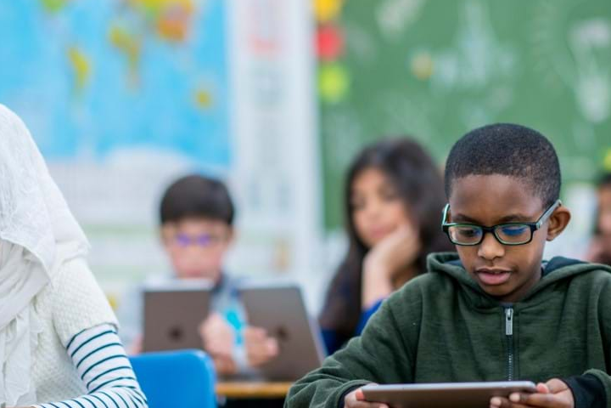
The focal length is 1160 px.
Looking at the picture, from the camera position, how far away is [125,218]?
15.7ft

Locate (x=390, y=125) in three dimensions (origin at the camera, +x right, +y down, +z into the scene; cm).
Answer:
(42, -38, 565)

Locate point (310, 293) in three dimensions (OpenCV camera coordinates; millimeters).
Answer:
(23, 439, 5657)

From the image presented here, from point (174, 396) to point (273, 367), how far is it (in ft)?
3.33

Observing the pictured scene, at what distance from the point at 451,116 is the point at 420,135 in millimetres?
179

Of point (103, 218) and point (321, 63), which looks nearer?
point (103, 218)

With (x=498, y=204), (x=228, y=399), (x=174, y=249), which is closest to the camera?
(x=498, y=204)

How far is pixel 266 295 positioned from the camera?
3233 millimetres

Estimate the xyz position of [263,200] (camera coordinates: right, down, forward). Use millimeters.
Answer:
(-199, -18, 5472)

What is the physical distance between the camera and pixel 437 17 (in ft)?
18.1

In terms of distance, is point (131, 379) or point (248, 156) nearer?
point (131, 379)

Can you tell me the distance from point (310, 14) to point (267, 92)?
0.52 m

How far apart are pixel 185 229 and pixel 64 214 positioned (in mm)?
1708

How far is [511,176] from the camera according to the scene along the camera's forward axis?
1843 mm

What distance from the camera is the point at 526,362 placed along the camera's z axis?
1.84 metres

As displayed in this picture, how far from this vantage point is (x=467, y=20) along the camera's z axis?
5.45 m

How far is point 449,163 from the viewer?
1.94 m

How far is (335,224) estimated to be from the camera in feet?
18.9

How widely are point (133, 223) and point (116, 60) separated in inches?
26.6

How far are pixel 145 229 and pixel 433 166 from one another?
1.71 meters

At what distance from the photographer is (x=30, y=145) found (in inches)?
81.1

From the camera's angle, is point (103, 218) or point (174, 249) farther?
point (103, 218)

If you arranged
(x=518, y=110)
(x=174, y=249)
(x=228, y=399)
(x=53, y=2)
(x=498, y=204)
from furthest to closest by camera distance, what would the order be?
(x=518, y=110) > (x=53, y=2) > (x=174, y=249) > (x=228, y=399) > (x=498, y=204)
